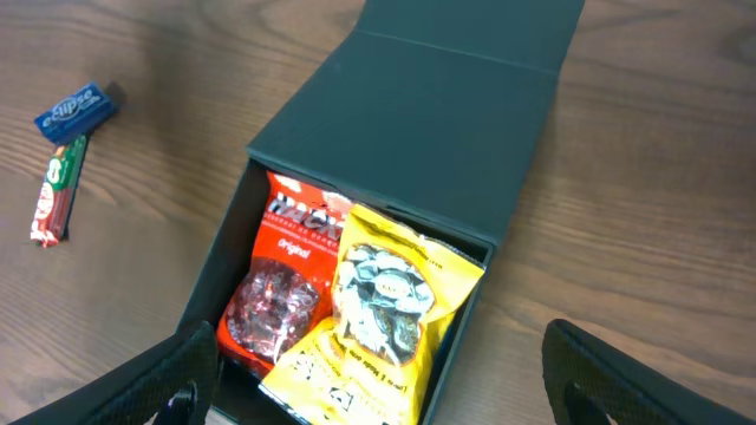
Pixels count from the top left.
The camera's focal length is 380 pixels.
Hey, is the yellow packet at [347, 378] within 0.09 m of your fingertips right now? No.
Hey, is the red snack packet at [279, 305] within 0.12 m of your fingertips right now? No.
